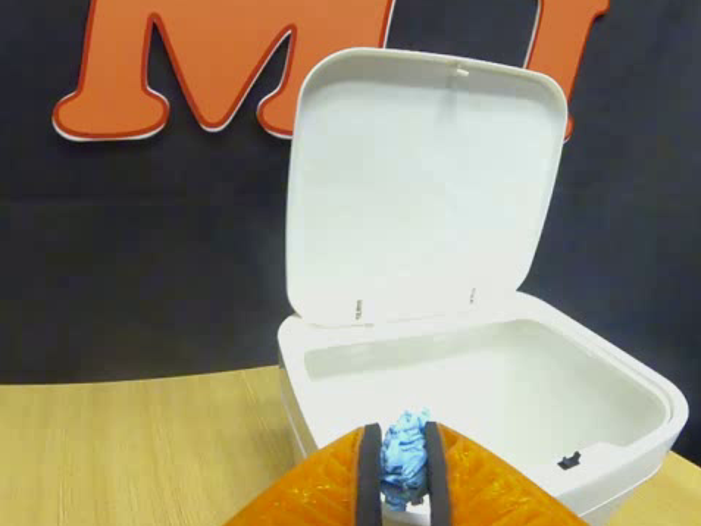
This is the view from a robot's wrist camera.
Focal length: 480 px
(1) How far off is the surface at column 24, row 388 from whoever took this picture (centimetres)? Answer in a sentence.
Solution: The scene depth at the surface at column 24, row 388 is 55 centimetres.
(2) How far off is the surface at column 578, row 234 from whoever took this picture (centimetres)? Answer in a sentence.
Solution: The scene depth at the surface at column 578, row 234 is 69 centimetres.
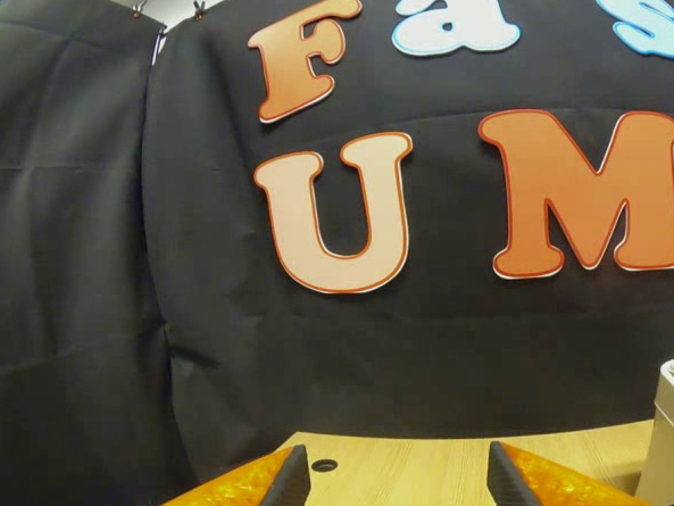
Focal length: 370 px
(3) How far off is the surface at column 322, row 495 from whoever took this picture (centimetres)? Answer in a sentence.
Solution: The scene depth at the surface at column 322, row 495 is 44 centimetres.
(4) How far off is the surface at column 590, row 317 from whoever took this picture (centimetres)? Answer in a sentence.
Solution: The scene depth at the surface at column 590, row 317 is 47 centimetres.
